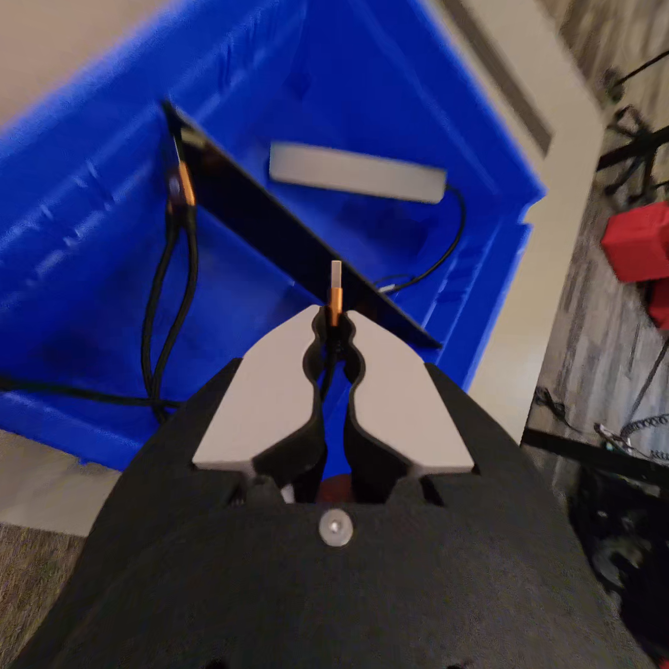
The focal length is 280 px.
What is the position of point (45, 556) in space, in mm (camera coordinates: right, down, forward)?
(-694, 534, 674)

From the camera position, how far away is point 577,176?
1.431ft

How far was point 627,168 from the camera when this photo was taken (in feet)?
6.96

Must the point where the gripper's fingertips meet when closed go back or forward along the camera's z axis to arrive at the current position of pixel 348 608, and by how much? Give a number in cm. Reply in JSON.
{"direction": "back", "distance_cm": 10.3}

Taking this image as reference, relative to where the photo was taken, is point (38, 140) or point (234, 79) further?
point (234, 79)

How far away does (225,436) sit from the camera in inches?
2.71

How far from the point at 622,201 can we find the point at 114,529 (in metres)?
3.19

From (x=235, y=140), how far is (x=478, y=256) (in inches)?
7.91

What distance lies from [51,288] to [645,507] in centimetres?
256.7

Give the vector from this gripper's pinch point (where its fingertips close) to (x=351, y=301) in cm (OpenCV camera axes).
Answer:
(1.1, -1.3, 5.3)

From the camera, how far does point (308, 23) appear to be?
183 millimetres

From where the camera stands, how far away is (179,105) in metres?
0.13

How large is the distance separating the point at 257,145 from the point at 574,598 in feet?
0.88

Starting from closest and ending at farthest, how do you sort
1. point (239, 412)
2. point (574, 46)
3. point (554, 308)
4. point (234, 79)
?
point (239, 412) < point (234, 79) < point (554, 308) < point (574, 46)

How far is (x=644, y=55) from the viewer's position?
2341 millimetres

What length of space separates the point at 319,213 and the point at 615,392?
9.037 ft

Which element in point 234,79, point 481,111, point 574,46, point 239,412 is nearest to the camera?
point 239,412

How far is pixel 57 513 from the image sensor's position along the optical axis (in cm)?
16.1

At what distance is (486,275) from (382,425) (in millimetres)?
178

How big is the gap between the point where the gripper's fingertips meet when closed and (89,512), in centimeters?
18.9

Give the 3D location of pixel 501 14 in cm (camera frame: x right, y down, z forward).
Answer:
(21.5, -41.1, 36.0)

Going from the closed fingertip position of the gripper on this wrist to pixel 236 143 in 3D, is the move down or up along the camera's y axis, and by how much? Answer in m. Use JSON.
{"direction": "up", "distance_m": 0.129}

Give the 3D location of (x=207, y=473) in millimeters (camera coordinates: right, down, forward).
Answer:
(-28, 30, 61)

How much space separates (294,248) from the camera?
0.17 meters

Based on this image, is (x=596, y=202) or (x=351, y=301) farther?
(x=596, y=202)

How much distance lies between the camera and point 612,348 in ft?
6.59

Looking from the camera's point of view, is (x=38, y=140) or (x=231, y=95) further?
(x=231, y=95)
